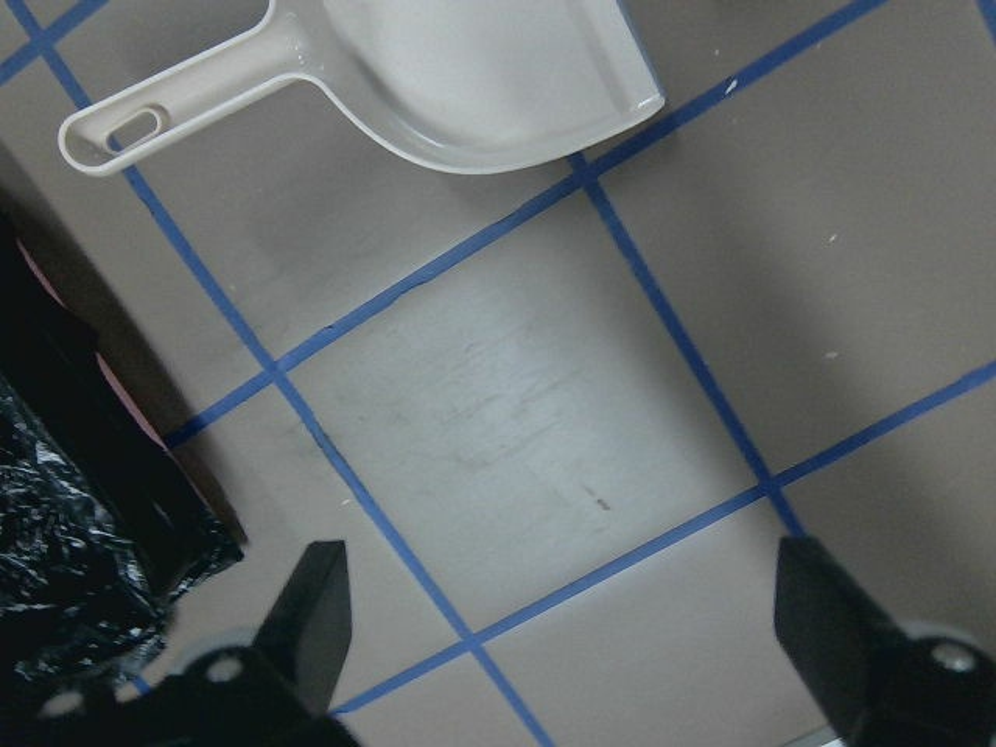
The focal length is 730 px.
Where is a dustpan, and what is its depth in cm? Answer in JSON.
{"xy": [469, 86], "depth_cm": 42.7}
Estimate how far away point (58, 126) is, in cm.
45.0
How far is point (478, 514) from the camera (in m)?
0.501
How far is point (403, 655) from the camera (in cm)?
53.4
